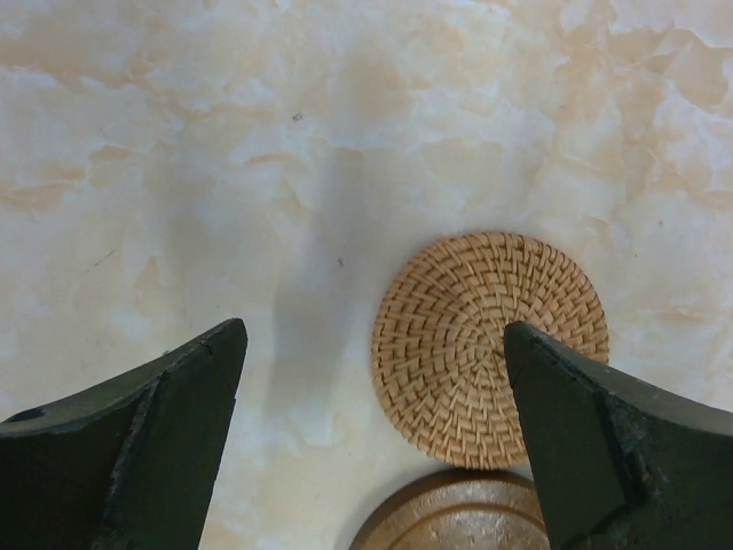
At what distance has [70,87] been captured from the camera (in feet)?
0.54

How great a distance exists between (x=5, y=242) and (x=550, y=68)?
0.726 ft

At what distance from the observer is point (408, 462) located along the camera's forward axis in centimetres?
18.5

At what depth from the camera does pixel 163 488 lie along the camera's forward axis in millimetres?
94

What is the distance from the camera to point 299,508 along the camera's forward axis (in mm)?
181

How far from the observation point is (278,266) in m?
0.17

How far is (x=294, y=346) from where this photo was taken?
177 millimetres

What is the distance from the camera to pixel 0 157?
16.3 cm

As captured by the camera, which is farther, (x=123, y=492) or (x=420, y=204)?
(x=420, y=204)

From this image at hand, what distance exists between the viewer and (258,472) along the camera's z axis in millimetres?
179

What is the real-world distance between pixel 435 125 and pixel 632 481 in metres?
0.14

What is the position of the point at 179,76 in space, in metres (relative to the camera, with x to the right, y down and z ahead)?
(-0.073, -0.075, 0.167)

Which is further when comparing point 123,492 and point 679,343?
point 679,343

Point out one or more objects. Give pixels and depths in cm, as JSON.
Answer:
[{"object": "tan woven round coaster", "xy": [489, 351], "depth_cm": 18.0}]

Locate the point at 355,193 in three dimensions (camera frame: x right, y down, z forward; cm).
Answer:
(-0.7, -3.2, 17.6)

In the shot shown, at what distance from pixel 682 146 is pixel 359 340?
0.16 metres

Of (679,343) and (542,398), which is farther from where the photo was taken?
(679,343)

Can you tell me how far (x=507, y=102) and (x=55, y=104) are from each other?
0.17 m
